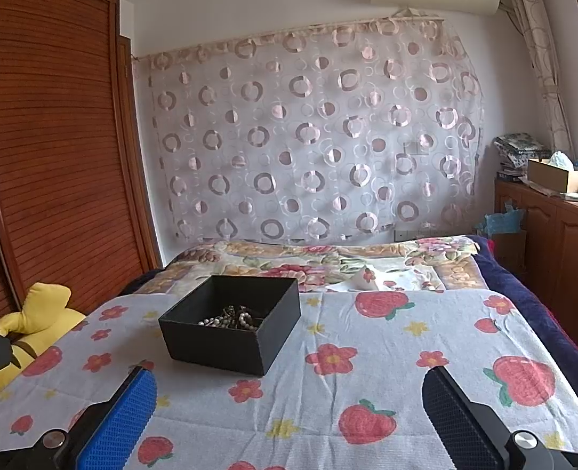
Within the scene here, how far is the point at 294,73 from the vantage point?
1980 millimetres

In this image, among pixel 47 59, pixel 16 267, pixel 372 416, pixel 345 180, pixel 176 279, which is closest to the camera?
pixel 372 416

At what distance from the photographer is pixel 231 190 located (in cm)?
225.5

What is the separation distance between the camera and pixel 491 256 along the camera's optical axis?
120.9cm

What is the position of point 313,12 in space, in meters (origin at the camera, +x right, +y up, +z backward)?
(0.158, 1.519, -1.852)

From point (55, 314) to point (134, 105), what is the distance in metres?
1.964

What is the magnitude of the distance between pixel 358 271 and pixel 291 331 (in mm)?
777

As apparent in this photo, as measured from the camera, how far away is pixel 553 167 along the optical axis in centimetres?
127.0

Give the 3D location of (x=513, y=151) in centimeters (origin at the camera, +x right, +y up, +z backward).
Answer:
(143.0, 59.0, -171.1)

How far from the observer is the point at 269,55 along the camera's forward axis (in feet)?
6.458

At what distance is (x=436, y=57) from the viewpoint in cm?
178.4

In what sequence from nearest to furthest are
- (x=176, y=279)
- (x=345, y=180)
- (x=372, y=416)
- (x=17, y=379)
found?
(x=372, y=416)
(x=17, y=379)
(x=176, y=279)
(x=345, y=180)

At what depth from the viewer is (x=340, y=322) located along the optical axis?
402 mm

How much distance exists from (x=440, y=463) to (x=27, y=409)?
1.441ft

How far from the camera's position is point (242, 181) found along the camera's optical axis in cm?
222.8

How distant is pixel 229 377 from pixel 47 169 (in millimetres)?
995

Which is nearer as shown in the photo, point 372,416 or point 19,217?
point 372,416

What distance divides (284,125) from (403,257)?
1233 millimetres

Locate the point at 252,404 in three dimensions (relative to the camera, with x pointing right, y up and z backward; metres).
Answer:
(-0.034, -0.156, -0.275)

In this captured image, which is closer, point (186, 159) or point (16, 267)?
point (16, 267)

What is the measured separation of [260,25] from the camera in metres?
1.928

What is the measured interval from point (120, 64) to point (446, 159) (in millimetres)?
1941

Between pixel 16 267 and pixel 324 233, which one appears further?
pixel 324 233
